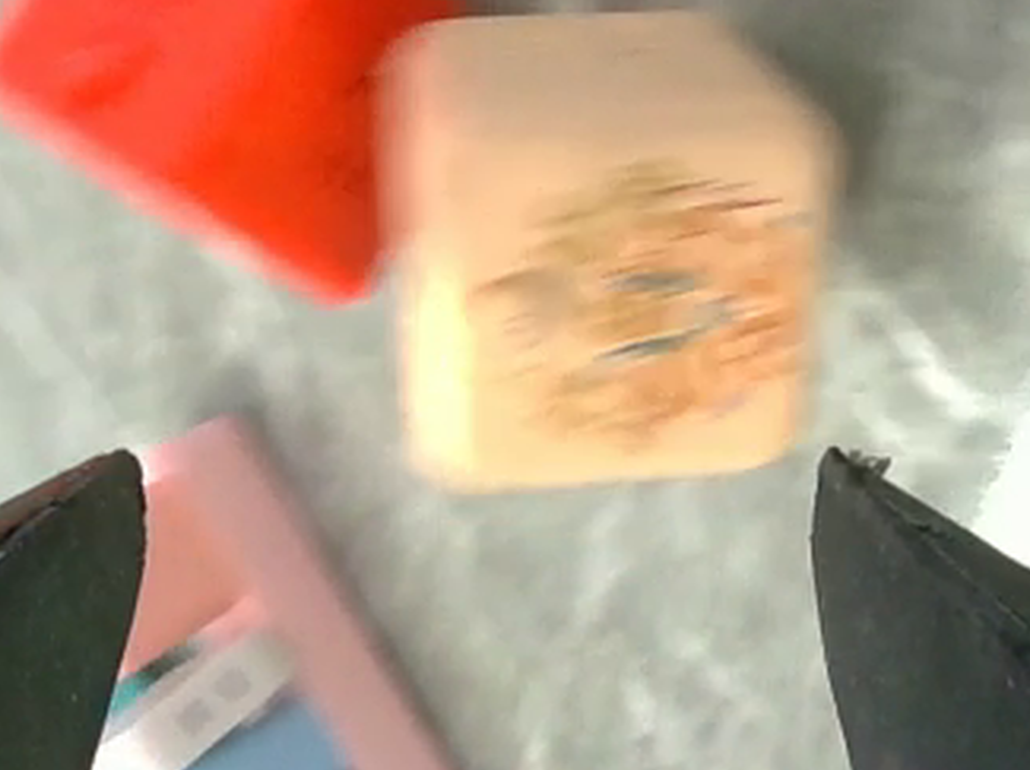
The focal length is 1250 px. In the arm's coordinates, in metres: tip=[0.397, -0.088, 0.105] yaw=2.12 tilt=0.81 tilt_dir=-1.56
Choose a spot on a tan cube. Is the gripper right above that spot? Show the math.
Tan cube: at (606, 182)
Spot straight below the gripper: (661, 373)
Offset right in the picture ~ -0.005 m
Offset up in the picture ~ 0.028 m
Picture right, in the arm's axes = (cos(yaw), sin(yaw)) = (cos(2.12), sin(2.12)) = (-0.522, 0.853)
Picture up, in the arm's axes = (-sin(yaw), cos(yaw)) = (-0.853, -0.522)
Move = offset right * picture right + offset up * picture up = -0.005 * (-0.522, 0.853) + 0.028 * (-0.853, -0.522) = (-0.021, -0.019) m
Target = tip + move = (0.397, -0.088) + (-0.021, -0.019) = (0.376, -0.107) m
Length of the move = sqrt((-0.021)**2 + (-0.019)**2) = 0.028 m
Lined up (within 0.02 m)? 0.028 >= 0.02, so no
